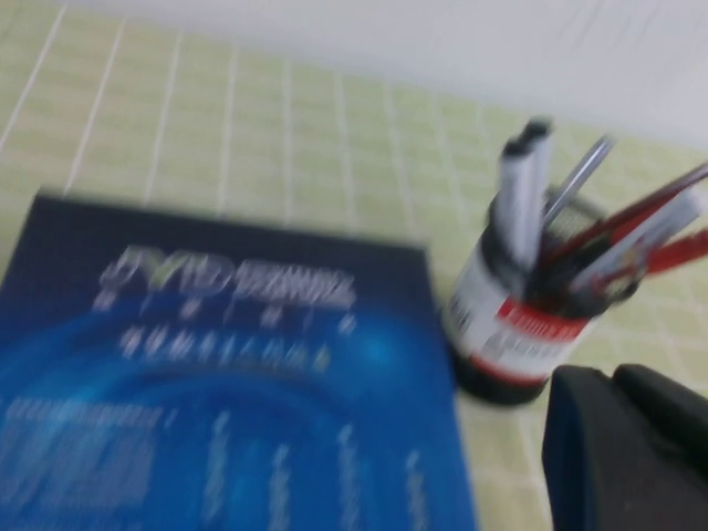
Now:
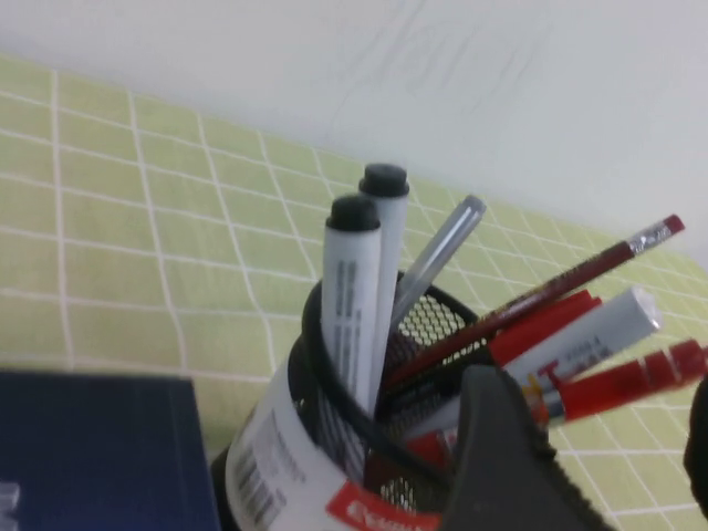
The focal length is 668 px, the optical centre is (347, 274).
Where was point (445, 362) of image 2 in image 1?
[584, 246]
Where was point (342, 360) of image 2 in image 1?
[508, 230]
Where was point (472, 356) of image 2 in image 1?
[600, 242]
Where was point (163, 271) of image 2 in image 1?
[406, 203]
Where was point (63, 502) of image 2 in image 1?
[369, 286]
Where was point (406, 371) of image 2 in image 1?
[556, 252]
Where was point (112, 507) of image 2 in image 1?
[390, 291]
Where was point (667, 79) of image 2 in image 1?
out of view
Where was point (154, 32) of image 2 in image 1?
[401, 41]
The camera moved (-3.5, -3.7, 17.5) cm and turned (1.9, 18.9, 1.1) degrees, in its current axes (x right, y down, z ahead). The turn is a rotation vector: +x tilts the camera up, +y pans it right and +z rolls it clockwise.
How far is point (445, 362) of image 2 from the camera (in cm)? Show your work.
Match in image 1: (584, 246)
Lens distortion: small
Corrected for the turn = (584, 246) rotated by (-1.9, -18.9, -1.1) degrees = (354, 267)
Parallax in y = 267 - 362 = -95 px
Pixels from centre = 267 - 274 = -7 px
Depth = (focal length * move down - pixels from centre * move ahead) / parallax = (668 * (-3.7) - (-7) * 17.5) / (-95) = (-2471.6 - (-122.5)) / (-95) = -2349.1 / (-95) = 24.7 cm
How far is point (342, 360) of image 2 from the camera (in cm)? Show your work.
Match in image 1: (508, 230)
Lens distortion: small
Corrected for the turn = (508, 230) rotated by (-1.9, -18.9, -1.1) degrees = (284, 252)
Parallax in y = 252 - 360 = -108 px
Pixels from centre = 252 - 274 = -22 px
Depth = (focal length * move down - pixels from centre * move ahead) / parallax = (668 * (-3.7) - (-22) * 17.5) / (-108) = (-2471.6 - (-385)) / (-108) = -2086.6 / (-108) = 19.3 cm
